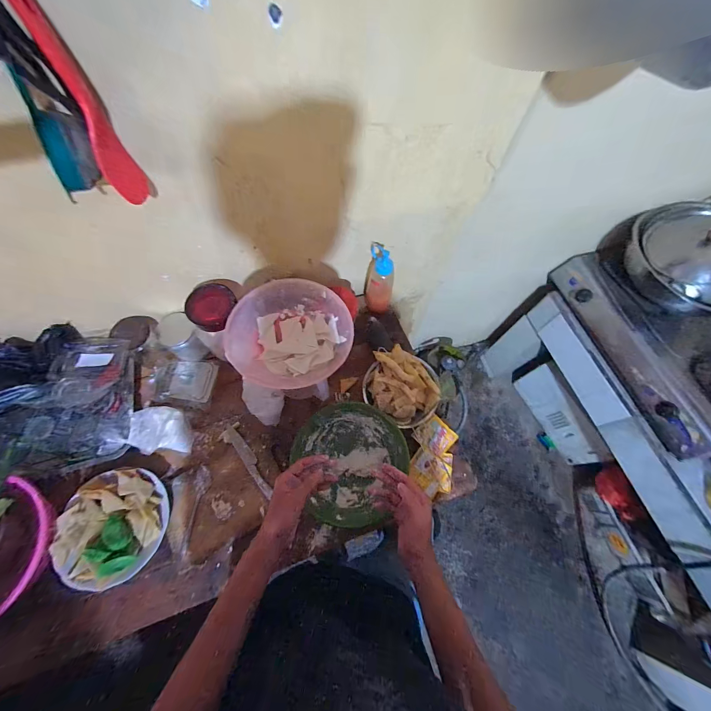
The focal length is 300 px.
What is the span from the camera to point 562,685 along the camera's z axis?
1.096 meters

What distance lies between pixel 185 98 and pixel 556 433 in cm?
168.2

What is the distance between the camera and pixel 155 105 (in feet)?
1.237

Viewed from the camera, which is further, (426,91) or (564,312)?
(564,312)

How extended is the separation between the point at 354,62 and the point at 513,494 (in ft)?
5.162

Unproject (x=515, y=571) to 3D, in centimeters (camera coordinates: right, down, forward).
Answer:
(66.6, 89.7, 124.6)

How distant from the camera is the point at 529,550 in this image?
1.273 metres

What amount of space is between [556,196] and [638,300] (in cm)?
57.1

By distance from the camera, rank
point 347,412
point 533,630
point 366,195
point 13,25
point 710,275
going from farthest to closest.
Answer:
1. point 533,630
2. point 710,275
3. point 347,412
4. point 366,195
5. point 13,25

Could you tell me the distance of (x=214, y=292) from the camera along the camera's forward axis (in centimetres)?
63.6

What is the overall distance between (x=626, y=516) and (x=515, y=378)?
0.670m

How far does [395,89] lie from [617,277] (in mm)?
914

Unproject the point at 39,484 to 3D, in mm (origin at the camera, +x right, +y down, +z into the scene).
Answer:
(-604, 247, 574)

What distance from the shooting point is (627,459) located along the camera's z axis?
97.8 cm

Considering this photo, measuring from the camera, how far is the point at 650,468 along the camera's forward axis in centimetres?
91.8

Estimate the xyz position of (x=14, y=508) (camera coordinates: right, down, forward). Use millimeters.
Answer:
(-626, 281, 551)

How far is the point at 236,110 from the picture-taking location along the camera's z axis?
1.382 feet

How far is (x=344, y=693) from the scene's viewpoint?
478 mm

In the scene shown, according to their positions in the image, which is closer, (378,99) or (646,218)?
(378,99)

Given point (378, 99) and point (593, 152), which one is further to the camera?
point (593, 152)

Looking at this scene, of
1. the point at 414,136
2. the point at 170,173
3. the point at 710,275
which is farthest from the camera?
the point at 710,275

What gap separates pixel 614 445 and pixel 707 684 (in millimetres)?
790

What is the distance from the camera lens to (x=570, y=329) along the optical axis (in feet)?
3.505
